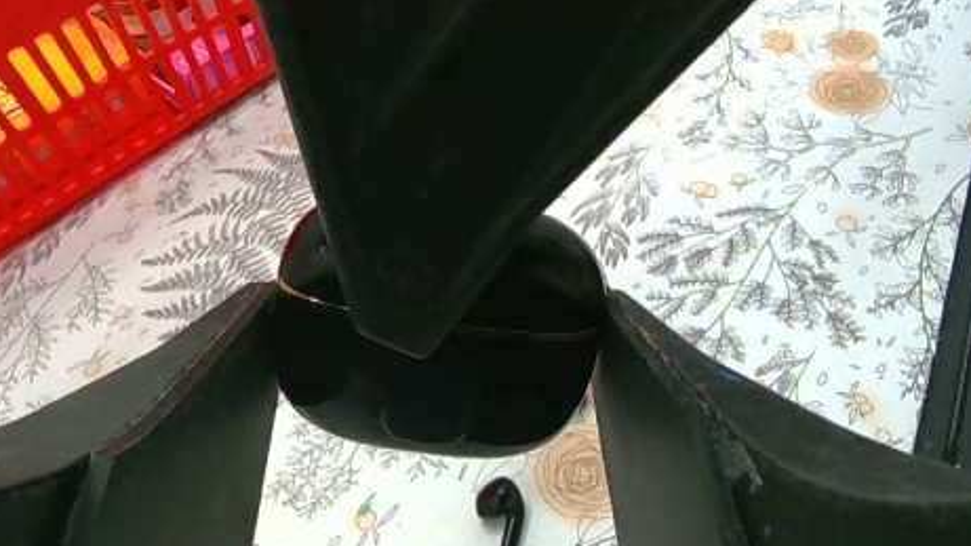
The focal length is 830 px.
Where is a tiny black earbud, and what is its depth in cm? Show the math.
Position in the image: (500, 498)
Endpoints: (490, 484), (518, 545)
Size in pixels = sqrt((518 - 490)**2 + (545 - 484)**2) = 67 px
True size ~ 2.4 cm
Depth = focal length * true size / size in pixels = 830 * 2.4 / 67 = 29.7 cm
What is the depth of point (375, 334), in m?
0.117
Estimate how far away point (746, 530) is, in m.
0.073
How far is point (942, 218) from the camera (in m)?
0.374
